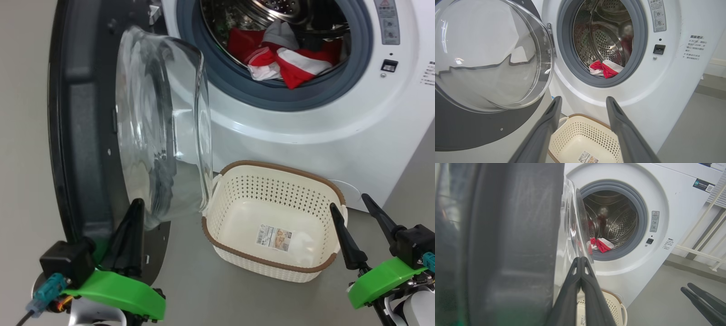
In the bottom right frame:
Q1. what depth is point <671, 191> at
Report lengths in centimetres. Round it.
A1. 35 centimetres, roughly.

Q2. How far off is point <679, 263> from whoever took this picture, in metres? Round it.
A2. Roughly 1.31 metres.

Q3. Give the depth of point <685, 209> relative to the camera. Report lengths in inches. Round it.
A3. Roughly 14 inches from the viewpoint.

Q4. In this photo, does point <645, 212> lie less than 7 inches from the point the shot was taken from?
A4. No.

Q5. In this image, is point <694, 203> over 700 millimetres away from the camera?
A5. No.

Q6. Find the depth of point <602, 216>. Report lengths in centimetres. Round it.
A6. I'd estimate 79 centimetres.

